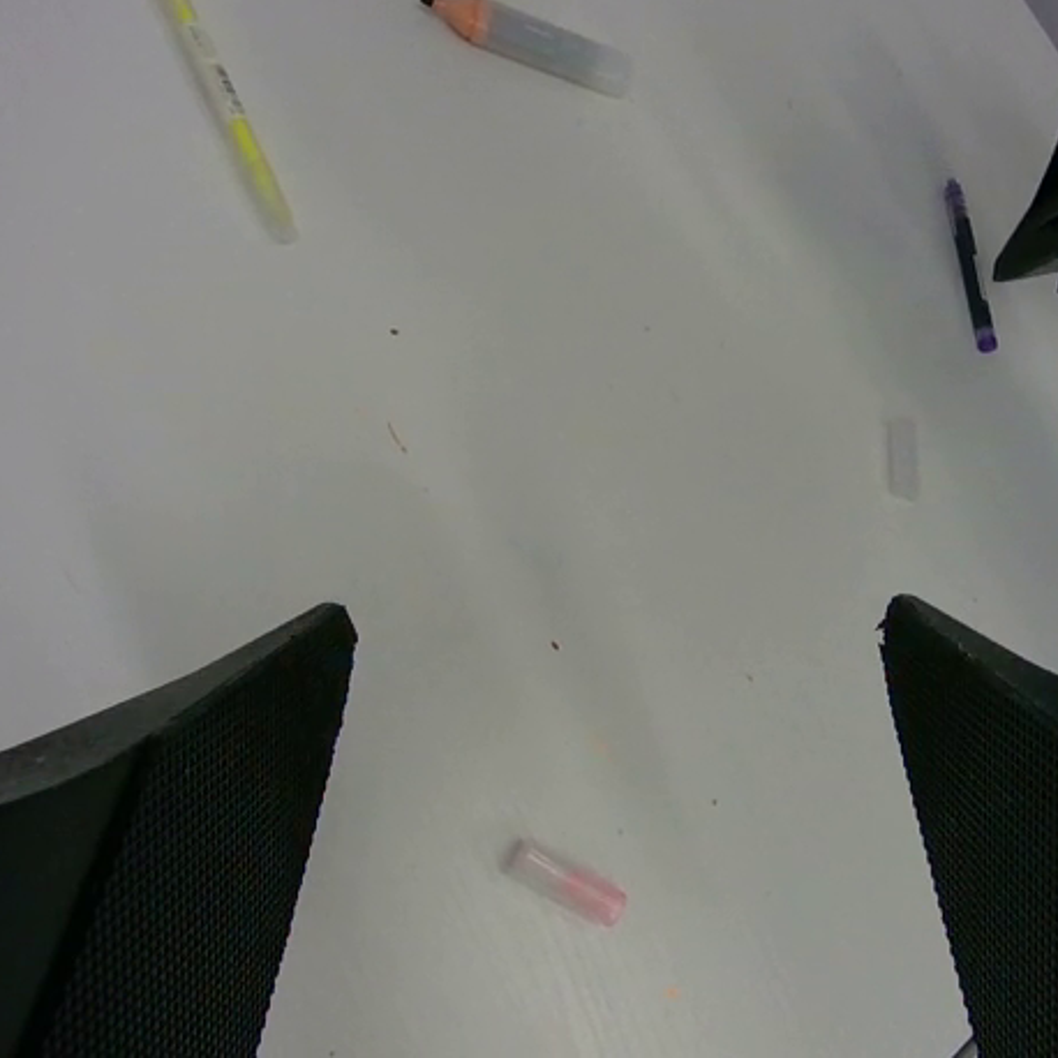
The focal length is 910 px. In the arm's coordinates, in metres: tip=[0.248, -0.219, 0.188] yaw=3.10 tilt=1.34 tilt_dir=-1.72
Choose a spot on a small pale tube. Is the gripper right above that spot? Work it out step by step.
Small pale tube: pixel (544, 872)
Spot straight below the gripper: (404, 775)
Error right in the picture ≈ 0.049 m
Error up in the picture ≈ -0.029 m
Picture right, in the arm's axes = (cos(yaw), sin(yaw)) = (cos(3.10), sin(3.10)) = (-0.999, 0.042)
Picture up, in the arm's axes = (-sin(yaw), cos(yaw)) = (-0.042, -0.999)
Move = error right × picture right + error up × picture up = 0.049 × (-0.999, 0.042) + (-0.029) × (-0.042, -0.999) = (-0.048, 0.031) m
Target = tip + move = (0.248, -0.219) + (-0.048, 0.031) = (0.200, -0.188) m
Distance to move = √((-0.048)² + 0.031²) = 0.057 m
Lined up (within 0.02 m)? 0.057 ≥ 0.02, so no
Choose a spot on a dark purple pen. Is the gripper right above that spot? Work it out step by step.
Dark purple pen: pixel (964, 239)
Spot straight below the gripper: (404, 775)
Error right in the picture ≈ 0.285 m
Error up in the picture ≈ 0.309 m
Picture right, in the arm's axes = (cos(yaw), sin(yaw)) = (cos(3.10), sin(3.10)) = (-0.999, 0.042)
Picture up, in the arm's axes = (-sin(yaw), cos(yaw)) = (-0.042, -0.999)
Move = error right × picture right + error up × picture up = 0.285 × (-0.999, 0.042) + 0.309 × (-0.042, -0.999) = (-0.298, -0.297) m
Target = tip + move = (0.248, -0.219) + (-0.298, -0.297) = (-0.050, -0.516) m
Distance to move = √((-0.298)² + (-0.297)²) = 0.421 m
Lined up (within 0.02 m)? 0.421 ≥ 0.02, so no
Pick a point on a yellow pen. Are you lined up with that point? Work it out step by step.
Yellow pen: pixel (215, 77)
Spot straight below the gripper: (404, 775)
Error right in the picture ≈ -0.103 m
Error up in the picture ≈ 0.263 m
Picture right, in the arm's axes = (cos(yaw), sin(yaw)) = (cos(3.10), sin(3.10)) = (-0.999, 0.042)
Picture up, in the arm's axes = (-sin(yaw), cos(yaw)) = (-0.042, -0.999)
Move = error right × picture right + error up × picture up = -0.103 × (-0.999, 0.042) + 0.263 × (-0.042, -0.999) = (0.092, -0.267) m
Target = tip + move = (0.248, -0.219) + (0.092, -0.267) = (0.340, -0.486) m
Distance to move = √(0.092² + (-0.267)²) = 0.282 m
Lined up (within 0.02 m)? 0.282 ≥ 0.02, so no
